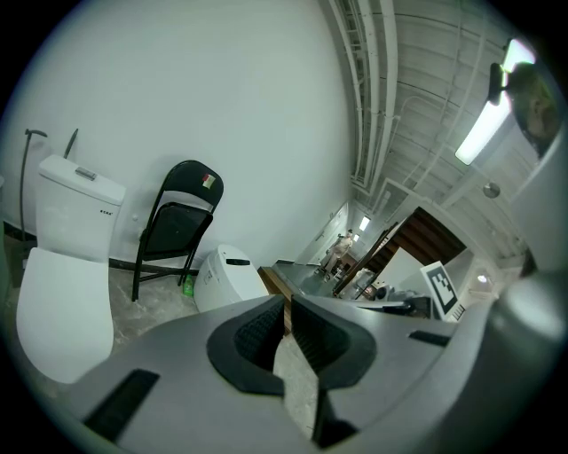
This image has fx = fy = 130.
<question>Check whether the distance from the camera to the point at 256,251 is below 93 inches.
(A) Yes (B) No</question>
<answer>(A) Yes</answer>
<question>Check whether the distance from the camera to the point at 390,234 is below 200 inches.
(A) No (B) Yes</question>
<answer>(B) Yes</answer>
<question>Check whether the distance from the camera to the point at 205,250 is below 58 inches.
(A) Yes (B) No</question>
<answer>(A) Yes</answer>
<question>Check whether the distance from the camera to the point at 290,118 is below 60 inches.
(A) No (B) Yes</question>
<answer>(B) Yes</answer>
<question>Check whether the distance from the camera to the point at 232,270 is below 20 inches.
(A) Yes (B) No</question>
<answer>(B) No</answer>
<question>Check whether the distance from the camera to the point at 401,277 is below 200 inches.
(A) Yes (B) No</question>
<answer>(A) Yes</answer>
